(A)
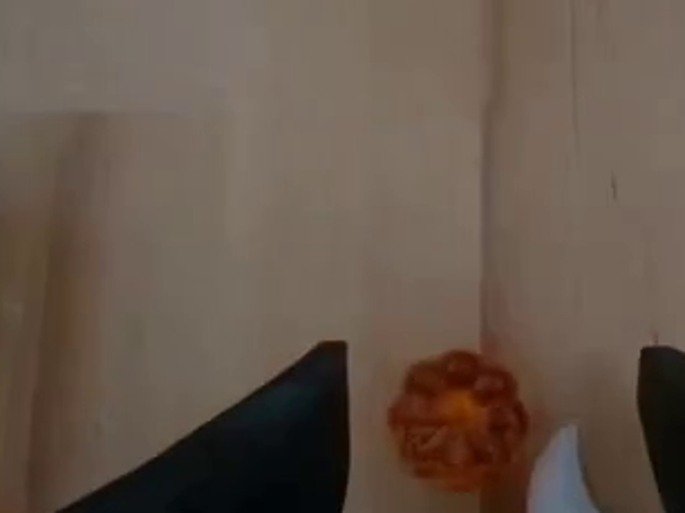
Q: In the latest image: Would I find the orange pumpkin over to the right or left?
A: Right
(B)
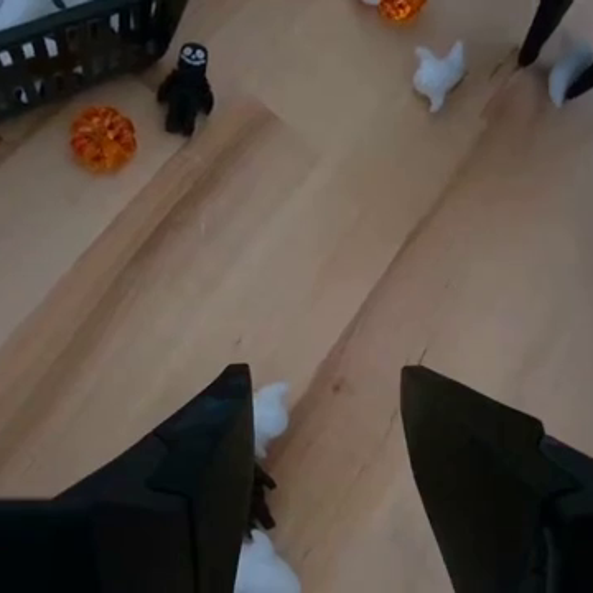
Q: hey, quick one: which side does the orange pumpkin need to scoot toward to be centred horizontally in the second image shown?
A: Right
